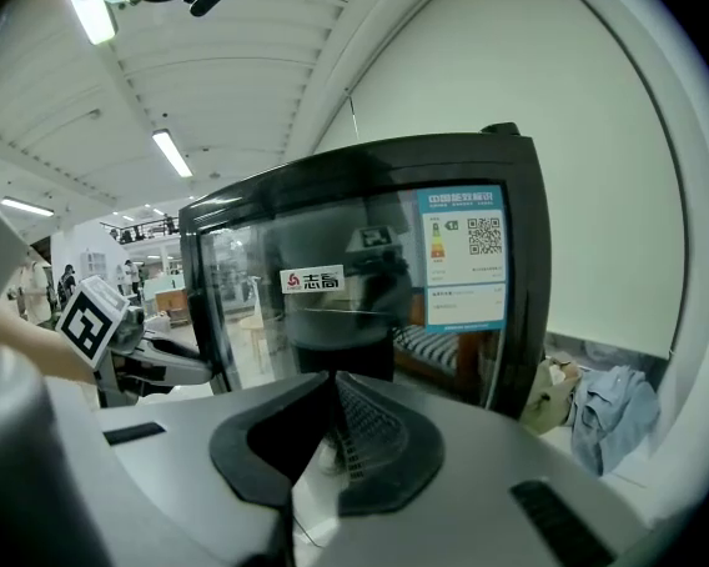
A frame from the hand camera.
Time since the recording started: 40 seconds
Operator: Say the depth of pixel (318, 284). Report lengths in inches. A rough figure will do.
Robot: 7 in.
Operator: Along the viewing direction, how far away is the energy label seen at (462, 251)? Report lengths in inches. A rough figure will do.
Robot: 6 in.
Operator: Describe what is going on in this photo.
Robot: A gripper's jaws point toward a dark, glossy appliance with a reflective front and stickers on it. Another device carrying a black-and-white square marker is on the left, and some fabric is piled on the right. Behind them is a large bright indoor space with long ceiling lights.
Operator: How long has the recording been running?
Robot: It has been running for 40 seconds.
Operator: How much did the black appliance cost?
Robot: I can't tell its price from the photo.
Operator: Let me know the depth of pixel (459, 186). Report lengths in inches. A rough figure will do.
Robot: 5 in.
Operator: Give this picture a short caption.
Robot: Gripper facing a glossy black appliance
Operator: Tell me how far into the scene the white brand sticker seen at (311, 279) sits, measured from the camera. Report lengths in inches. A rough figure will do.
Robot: 7 in.
